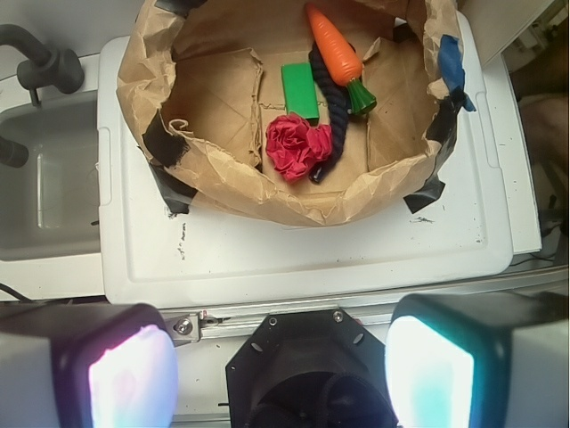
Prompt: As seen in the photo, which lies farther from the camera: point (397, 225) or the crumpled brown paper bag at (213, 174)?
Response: point (397, 225)

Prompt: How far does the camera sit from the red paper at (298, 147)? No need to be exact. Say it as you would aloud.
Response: twenty-six centimetres

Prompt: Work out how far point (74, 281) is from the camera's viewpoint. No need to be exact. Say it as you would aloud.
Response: thirty centimetres

